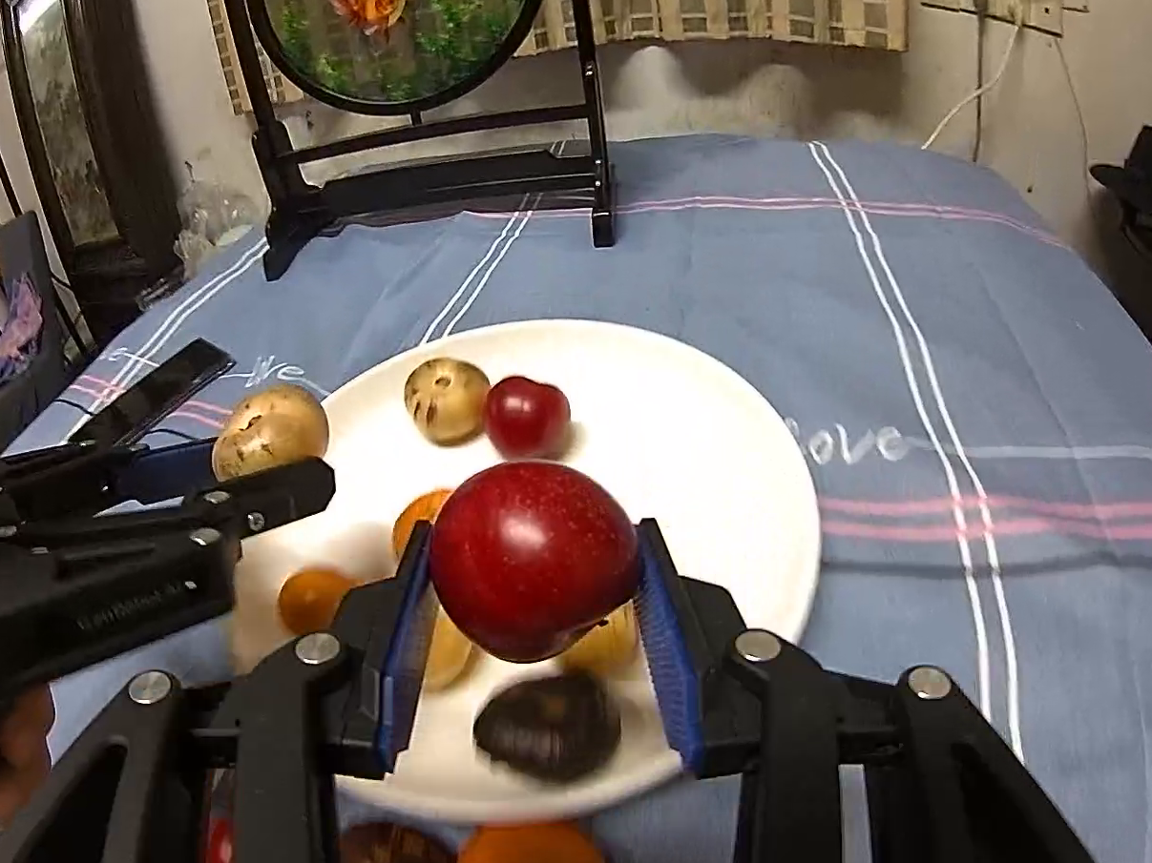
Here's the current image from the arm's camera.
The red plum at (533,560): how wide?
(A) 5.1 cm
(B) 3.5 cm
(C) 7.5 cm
B
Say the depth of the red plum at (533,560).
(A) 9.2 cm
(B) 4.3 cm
A
